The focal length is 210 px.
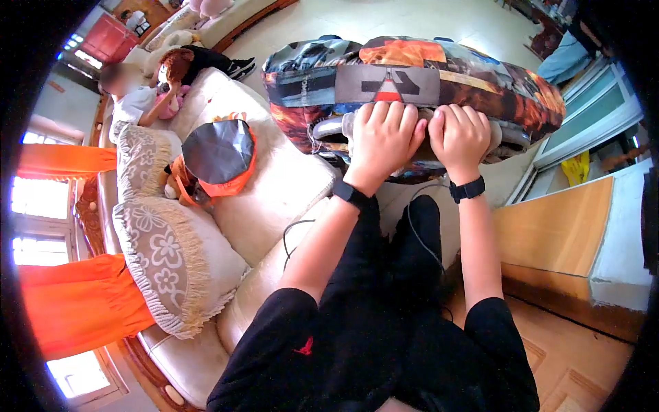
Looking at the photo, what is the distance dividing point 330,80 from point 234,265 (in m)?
0.785

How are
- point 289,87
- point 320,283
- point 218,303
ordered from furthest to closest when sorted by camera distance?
1. point 218,303
2. point 320,283
3. point 289,87

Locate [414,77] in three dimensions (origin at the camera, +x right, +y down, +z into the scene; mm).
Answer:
(108, -199, 228)

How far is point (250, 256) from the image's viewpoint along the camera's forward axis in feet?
2.693

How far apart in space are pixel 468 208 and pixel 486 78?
8.44 inches

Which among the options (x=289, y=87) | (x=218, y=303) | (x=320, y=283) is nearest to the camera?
(x=289, y=87)

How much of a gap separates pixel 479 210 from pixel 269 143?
0.785 m

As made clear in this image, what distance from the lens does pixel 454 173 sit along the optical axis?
28.3 centimetres

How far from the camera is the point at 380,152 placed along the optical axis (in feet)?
0.863

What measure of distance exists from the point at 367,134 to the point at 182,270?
67.8cm

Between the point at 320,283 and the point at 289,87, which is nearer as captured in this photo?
the point at 289,87

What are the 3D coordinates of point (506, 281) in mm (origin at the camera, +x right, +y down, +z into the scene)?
(536, 190, 488)

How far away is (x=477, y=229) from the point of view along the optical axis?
0.883 feet

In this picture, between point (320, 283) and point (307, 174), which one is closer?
point (320, 283)

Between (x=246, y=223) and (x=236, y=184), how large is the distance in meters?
0.166

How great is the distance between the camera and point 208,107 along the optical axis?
3.047ft

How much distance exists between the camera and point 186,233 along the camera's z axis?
657 mm

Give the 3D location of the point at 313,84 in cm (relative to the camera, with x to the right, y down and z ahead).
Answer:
(-3.4, -19.6, 25.5)

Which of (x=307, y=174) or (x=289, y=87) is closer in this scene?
(x=289, y=87)

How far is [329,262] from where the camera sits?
1.042 feet

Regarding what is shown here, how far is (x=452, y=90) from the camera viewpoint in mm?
225

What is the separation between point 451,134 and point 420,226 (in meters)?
0.369

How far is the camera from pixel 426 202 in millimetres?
652
